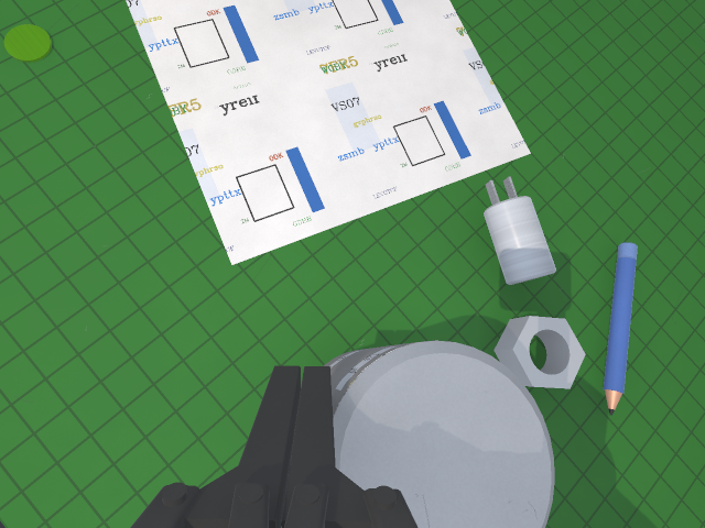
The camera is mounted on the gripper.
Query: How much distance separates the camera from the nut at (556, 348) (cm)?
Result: 25.2 centimetres
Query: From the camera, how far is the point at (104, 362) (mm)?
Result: 212 millimetres
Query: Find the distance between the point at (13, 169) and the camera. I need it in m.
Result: 0.224 metres
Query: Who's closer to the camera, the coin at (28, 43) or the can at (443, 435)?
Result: the can
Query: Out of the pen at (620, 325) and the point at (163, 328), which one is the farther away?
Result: the pen at (620, 325)
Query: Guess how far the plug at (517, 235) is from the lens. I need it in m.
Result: 0.247 metres
